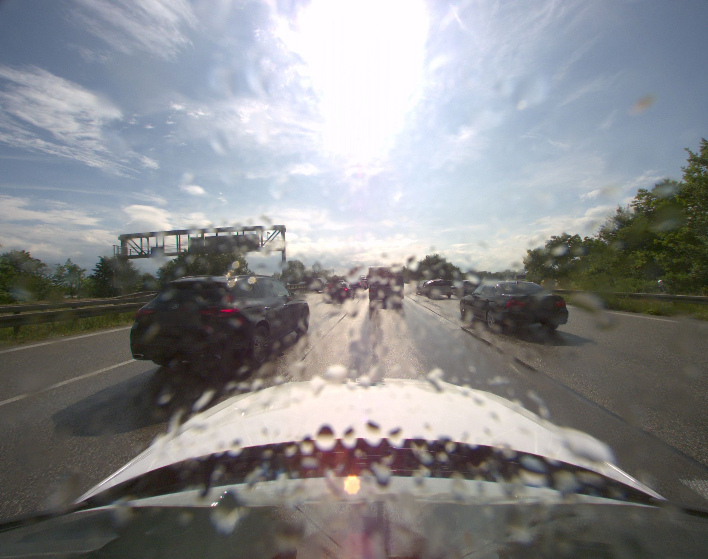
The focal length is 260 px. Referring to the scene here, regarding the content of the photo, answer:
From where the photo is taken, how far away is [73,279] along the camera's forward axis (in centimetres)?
6610

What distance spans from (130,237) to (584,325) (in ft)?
138

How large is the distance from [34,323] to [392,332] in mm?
10006

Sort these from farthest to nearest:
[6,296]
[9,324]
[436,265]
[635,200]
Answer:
1. [436,265]
2. [6,296]
3. [635,200]
4. [9,324]

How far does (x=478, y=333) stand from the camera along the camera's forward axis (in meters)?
7.22

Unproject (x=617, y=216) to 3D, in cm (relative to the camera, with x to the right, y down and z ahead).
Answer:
(1756, -414, 1798)

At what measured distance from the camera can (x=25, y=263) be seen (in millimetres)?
34021

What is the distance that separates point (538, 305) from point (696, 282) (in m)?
13.4

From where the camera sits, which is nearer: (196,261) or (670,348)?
(670,348)

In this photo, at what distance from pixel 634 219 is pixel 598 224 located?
72.6 inches

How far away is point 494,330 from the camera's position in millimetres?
7391

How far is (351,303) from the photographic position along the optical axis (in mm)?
17826

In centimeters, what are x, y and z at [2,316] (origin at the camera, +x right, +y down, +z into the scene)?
(-1066, 114, 793)

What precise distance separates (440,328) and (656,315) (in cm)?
934

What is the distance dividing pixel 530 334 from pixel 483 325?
1.64 meters

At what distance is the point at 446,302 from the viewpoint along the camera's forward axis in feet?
56.4

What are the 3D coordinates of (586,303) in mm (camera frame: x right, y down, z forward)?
(12640, 1412, 14742)

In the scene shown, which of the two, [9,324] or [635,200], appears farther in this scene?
[635,200]

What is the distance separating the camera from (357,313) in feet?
39.4

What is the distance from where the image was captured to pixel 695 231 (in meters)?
13.0

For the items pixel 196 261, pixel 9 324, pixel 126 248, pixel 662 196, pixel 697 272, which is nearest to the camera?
pixel 9 324

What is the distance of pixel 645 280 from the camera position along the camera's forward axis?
52.4 feet
